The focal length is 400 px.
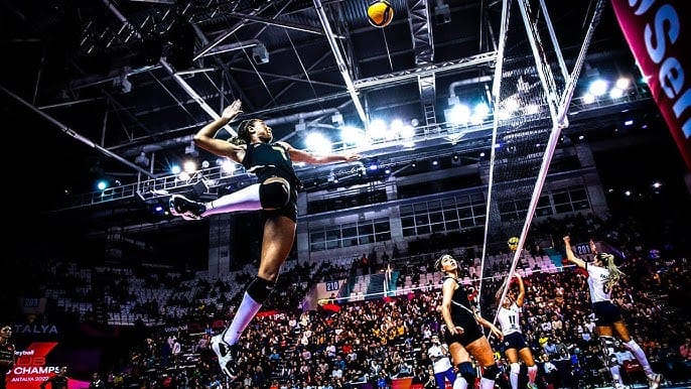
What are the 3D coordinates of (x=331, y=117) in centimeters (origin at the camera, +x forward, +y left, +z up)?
(2061, 71, 402)

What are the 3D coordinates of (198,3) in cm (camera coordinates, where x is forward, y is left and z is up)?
(1247, 462, 602)

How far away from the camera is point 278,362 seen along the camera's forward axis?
17.9m

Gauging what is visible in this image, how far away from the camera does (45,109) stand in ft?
54.2

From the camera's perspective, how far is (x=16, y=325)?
17.6 meters

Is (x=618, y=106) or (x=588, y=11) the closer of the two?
(x=588, y=11)

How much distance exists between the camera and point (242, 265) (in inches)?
1240

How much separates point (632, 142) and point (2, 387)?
34062 millimetres

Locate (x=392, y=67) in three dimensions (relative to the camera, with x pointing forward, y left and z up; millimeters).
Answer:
(18969, -2248, 6116)

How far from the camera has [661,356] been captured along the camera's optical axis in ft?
33.8

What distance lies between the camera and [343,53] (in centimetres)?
1700

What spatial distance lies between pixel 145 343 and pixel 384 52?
65.1 ft

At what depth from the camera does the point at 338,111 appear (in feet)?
66.1

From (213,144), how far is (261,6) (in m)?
11.2

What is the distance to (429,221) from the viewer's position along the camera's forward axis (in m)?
29.7

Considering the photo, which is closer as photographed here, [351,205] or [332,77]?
[332,77]

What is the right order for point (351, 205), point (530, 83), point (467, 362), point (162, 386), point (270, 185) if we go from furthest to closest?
point (351, 205) > point (162, 386) > point (530, 83) > point (467, 362) > point (270, 185)

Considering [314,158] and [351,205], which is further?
[351,205]

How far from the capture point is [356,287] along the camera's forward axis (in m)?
25.3

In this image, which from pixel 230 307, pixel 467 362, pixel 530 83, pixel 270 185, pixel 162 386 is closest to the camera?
pixel 270 185

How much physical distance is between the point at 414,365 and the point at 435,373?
3.98 meters

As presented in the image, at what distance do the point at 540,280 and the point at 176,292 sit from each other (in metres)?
24.9

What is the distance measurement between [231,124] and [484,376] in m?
19.4
